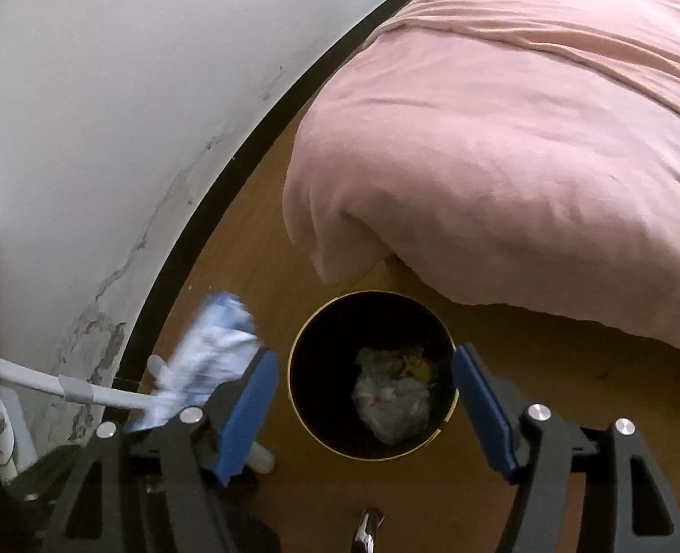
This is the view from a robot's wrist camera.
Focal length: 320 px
In camera coordinates, the pale crumpled wad at column 391, row 404 has a depth of 52 cm.
The spot at column 509, row 210 sits 25 cm from the camera.
Measured from the camera, the floor at column 597, row 420 is 44 cm away.
By my estimate, the spot at column 443, row 162 is 27 cm from the camera.
The estimated distance from the pale crumpled wad at column 391, row 404 to the floor at column 597, row 420 is 45 cm.
